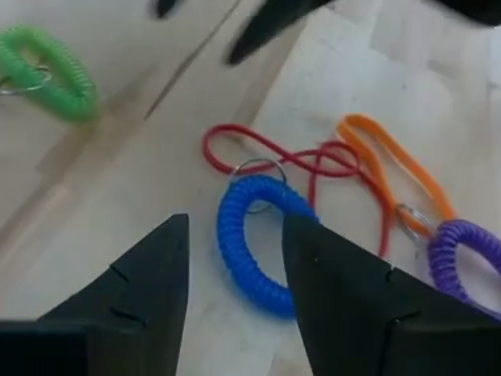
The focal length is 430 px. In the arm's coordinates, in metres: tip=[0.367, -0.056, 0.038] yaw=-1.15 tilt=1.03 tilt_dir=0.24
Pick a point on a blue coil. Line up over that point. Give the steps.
Blue coil: at (252, 242)
Where the gripper would land: (184, 300)
Offset right in the picture: about 0.028 m
Offset up in the picture: about 0.026 m
Picture right, in the arm's axes = (cos(yaw), sin(yaw)) = (cos(-1.15), sin(-1.15)) = (0.408, -0.913)
Picture up, in the arm's axes = (-sin(yaw), cos(yaw)) = (0.913, 0.408)
Move = offset right * picture right + offset up * picture up = 0.028 * (0.408, -0.913) + 0.026 * (0.913, 0.408) = (0.035, -0.015) m
New position = tip + move = (0.367, -0.056) + (0.035, -0.015) = (0.402, -0.071) m
Length of the move = sqrt(0.035^2 + (-0.015)^2) = 0.038 m
Lined up already (within 0.02 m)? 0.038 >= 0.02, so no
